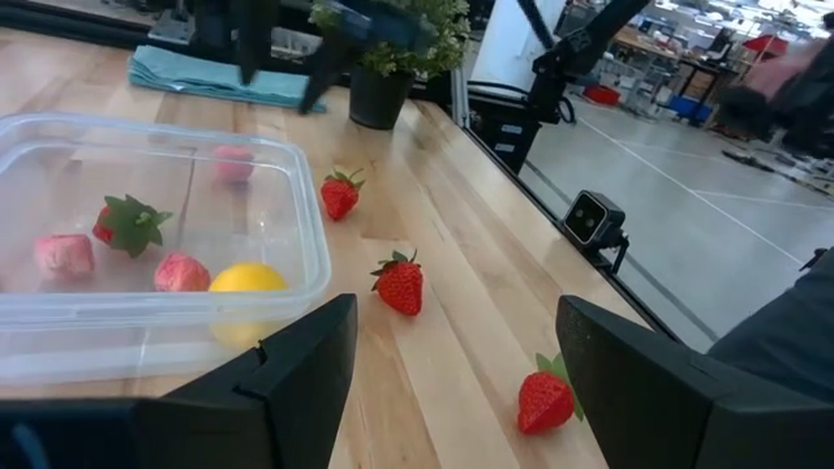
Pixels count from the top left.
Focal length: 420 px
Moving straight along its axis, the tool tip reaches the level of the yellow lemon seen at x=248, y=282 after 10.6 centimetres.
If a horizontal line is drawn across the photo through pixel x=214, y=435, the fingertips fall above it.
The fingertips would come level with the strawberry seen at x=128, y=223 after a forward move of 15.4 centimetres.
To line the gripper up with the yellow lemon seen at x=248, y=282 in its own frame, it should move 10.3 centimetres left and 4.3 centimetres down.
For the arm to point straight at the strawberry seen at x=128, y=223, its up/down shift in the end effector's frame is 2.6 centimetres down.
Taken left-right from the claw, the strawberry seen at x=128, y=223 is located 19.5 centimetres left.
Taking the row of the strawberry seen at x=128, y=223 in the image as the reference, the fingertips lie below it.
